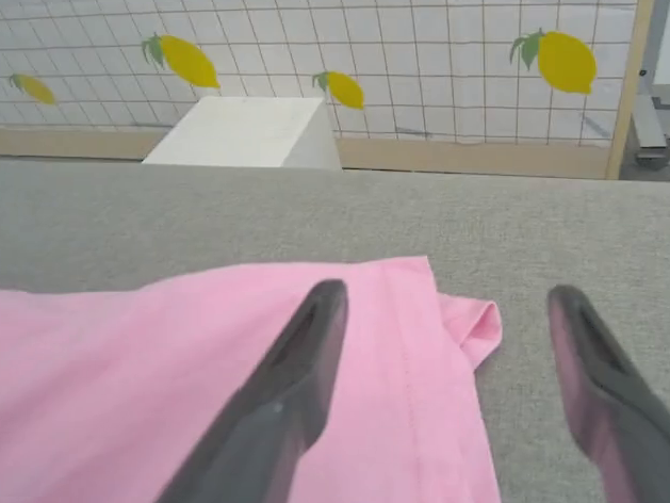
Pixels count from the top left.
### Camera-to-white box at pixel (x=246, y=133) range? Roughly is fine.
83 centimetres

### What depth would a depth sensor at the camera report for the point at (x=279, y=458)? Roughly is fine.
7 centimetres

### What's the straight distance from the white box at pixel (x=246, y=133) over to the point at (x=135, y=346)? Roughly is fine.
69 centimetres

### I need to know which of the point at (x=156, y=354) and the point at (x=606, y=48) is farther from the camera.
the point at (x=606, y=48)

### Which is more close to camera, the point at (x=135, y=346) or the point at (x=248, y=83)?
the point at (x=135, y=346)

